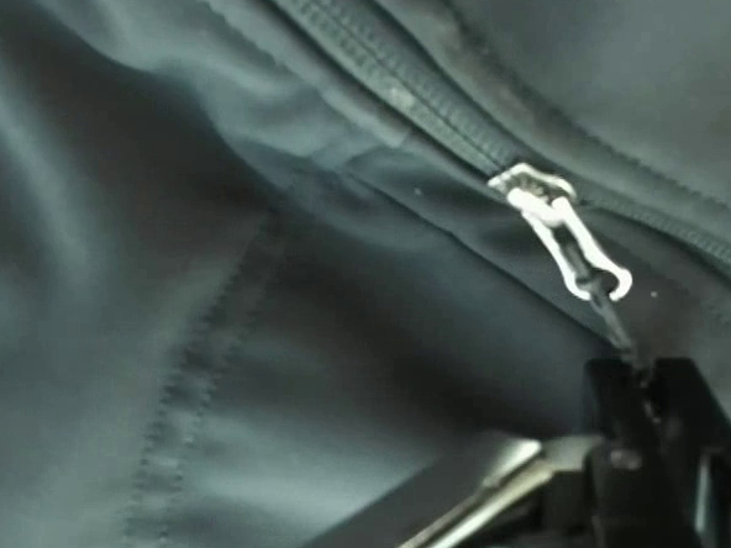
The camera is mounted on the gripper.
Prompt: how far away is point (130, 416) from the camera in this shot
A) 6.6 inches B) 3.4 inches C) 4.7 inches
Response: A

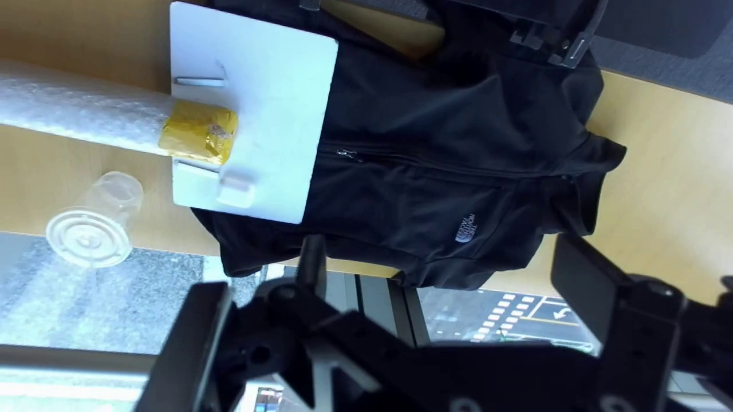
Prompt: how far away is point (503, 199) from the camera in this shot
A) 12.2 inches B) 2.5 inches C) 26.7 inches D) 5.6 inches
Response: C

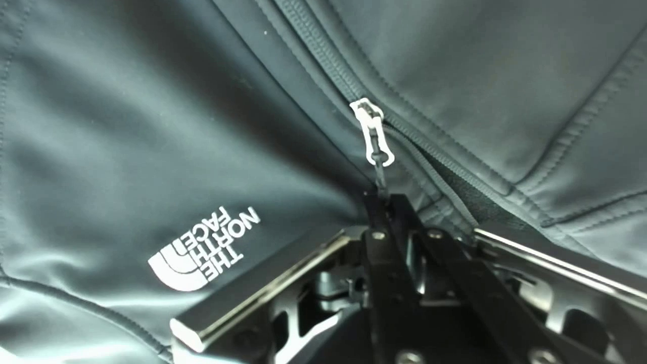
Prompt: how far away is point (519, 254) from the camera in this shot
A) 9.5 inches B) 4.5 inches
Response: B

